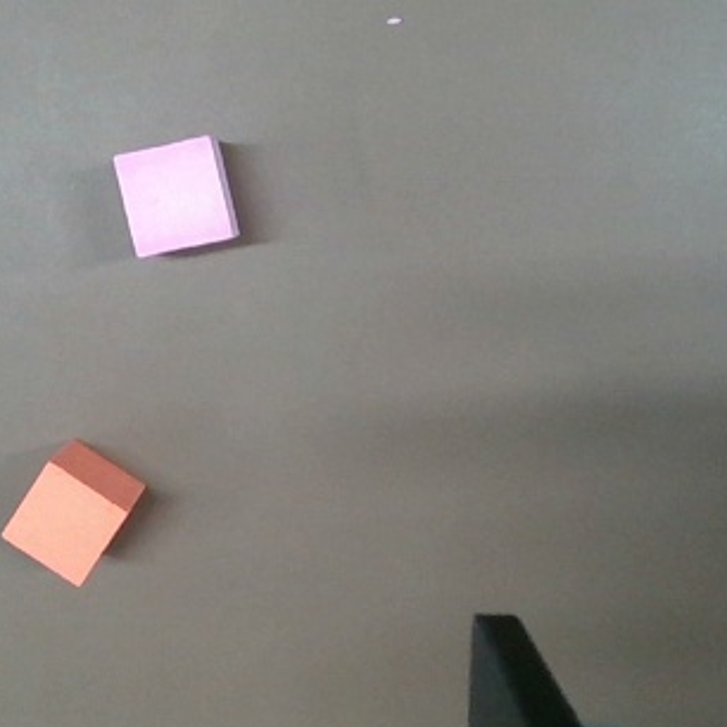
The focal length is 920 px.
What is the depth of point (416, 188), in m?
0.601
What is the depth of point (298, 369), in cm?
61.8
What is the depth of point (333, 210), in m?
0.606
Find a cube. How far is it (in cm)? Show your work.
Location: (174, 191)
Opposite edges: (124, 208), (226, 185)
Apparent size = sqrt((226 - 124)**2 + (208 - 185)**2) = 105 px
Actual size ~ 6.3 cm
Distance = focal length * actual size / apparent size = 920 * 6.3 / 105 = 55.2 cm
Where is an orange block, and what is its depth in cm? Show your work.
Location: (79, 500)
Opposite edges: (41, 560), (107, 459)
Apparent size = sqrt((107 - 41)**2 + (560 - 459)**2) = 121 px
Actual size ~ 7.7 cm
Distance = focal length * actual size / apparent size = 920 * 7.7 / 121 = 58.5 cm
